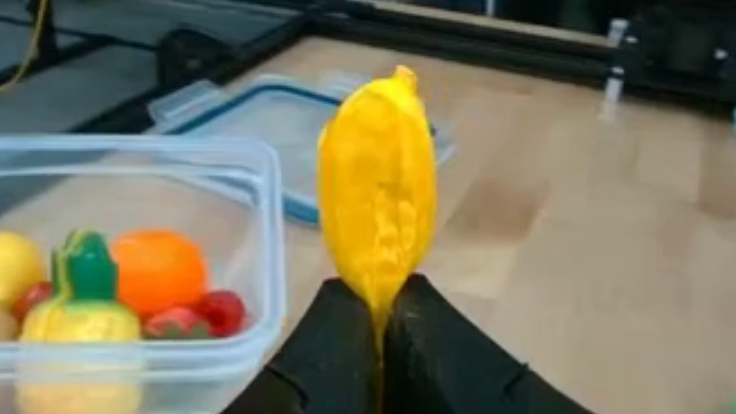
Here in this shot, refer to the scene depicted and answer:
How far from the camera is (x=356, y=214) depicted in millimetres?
95

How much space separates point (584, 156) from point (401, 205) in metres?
0.485

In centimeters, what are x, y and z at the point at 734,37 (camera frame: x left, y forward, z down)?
(-31.6, 65.5, -14.8)

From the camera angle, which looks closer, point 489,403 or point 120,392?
point 489,403

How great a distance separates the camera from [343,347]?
8.1 centimetres

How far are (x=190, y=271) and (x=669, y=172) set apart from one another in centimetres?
36.6

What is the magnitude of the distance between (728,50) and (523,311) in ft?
1.329

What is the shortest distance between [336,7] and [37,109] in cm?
208.7

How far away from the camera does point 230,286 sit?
378mm

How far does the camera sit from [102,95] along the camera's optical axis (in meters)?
2.670

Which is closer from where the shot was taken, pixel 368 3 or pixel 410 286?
pixel 410 286

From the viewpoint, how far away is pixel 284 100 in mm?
594

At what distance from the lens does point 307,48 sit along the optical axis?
0.725 meters

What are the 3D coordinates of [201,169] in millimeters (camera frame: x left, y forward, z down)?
(88, 377, -20)

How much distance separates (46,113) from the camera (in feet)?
8.259

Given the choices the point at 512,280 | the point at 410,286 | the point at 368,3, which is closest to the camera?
the point at 410,286

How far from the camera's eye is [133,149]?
0.368 meters

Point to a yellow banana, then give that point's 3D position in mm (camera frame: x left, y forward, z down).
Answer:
(377,199), at (-1, 95, -1)
